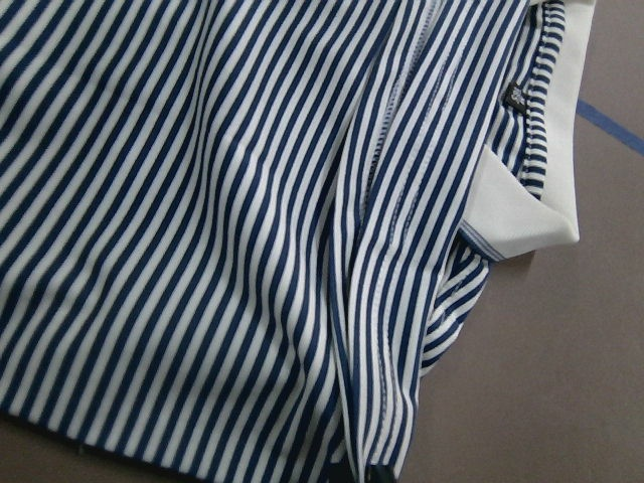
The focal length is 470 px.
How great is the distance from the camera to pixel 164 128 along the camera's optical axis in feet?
0.594

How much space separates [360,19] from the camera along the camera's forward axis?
0.215 metres

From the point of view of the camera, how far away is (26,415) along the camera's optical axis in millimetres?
152

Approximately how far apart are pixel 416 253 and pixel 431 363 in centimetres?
4.6

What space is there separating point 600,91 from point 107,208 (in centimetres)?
26.9

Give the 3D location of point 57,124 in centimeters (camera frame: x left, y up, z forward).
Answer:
(9.7, 4.2, 16.9)

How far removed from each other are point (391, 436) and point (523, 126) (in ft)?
0.537

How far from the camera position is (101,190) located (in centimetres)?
17.0

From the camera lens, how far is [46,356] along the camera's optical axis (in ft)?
0.503

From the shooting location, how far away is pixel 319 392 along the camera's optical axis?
162mm

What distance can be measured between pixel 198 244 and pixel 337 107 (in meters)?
0.083

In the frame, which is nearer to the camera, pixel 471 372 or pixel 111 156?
pixel 111 156

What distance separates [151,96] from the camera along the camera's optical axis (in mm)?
182

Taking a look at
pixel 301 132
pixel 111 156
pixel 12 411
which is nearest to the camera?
pixel 12 411

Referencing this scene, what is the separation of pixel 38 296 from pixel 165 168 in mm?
62

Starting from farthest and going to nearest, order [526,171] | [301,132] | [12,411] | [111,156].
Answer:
[526,171] → [301,132] → [111,156] → [12,411]

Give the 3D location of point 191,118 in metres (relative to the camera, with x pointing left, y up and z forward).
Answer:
(0.052, 0.048, 0.184)

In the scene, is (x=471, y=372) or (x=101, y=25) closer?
(x=101, y=25)

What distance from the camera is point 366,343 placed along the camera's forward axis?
0.169 metres

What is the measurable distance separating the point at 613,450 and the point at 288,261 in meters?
0.177

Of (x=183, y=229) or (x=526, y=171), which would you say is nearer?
(x=183, y=229)

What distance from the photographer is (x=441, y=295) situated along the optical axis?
19.9cm

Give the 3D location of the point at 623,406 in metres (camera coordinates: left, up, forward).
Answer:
(-0.143, -0.079, 0.220)
